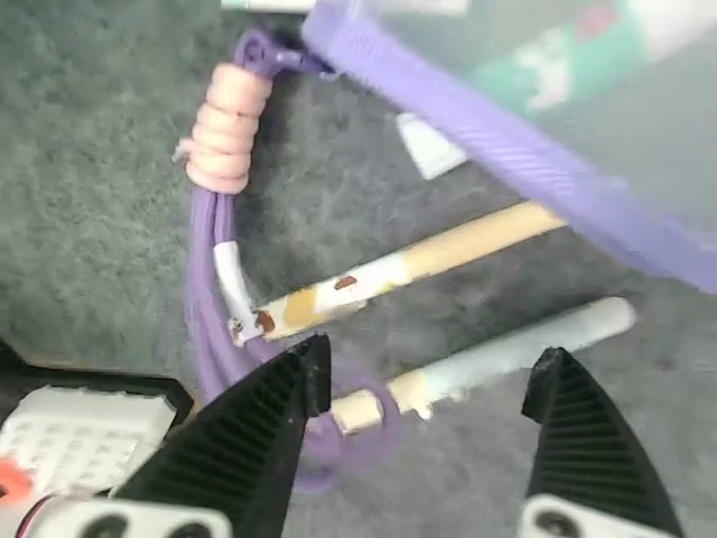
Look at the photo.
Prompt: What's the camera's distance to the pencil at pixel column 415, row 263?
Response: 16.0 centimetres

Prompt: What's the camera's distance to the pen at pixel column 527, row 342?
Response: 17.4 centimetres

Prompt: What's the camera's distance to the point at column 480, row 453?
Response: 20.1 centimetres

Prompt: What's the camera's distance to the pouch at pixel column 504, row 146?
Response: 13.1 centimetres

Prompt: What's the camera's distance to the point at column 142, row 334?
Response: 18.4 centimetres

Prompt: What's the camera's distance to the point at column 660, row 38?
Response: 13.7 centimetres

